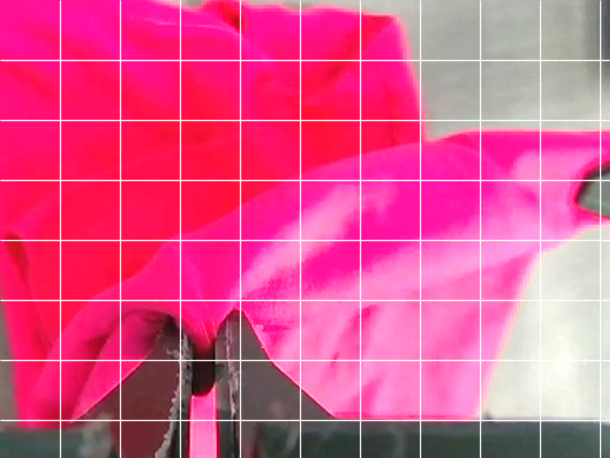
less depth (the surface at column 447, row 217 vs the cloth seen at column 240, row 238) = The cloth seen at column 240, row 238
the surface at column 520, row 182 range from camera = 9.4 inches
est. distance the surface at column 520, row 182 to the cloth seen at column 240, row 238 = 4.8 inches
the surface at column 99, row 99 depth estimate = 8.9 inches
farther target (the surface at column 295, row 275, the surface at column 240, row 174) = The surface at column 240, row 174
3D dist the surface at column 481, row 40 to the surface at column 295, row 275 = 11.0 inches
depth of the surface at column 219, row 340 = 4.8 inches
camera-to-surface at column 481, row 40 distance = 15.7 inches
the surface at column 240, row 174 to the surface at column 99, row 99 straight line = 2.4 inches
